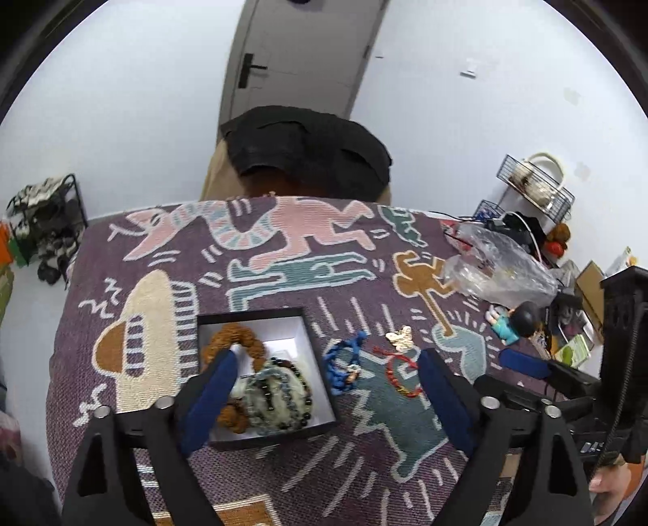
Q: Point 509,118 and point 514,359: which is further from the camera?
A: Farther: point 509,118
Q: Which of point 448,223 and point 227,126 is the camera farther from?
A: Point 448,223 sits farther back.
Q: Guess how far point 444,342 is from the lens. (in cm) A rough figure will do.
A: About 33 centimeters.
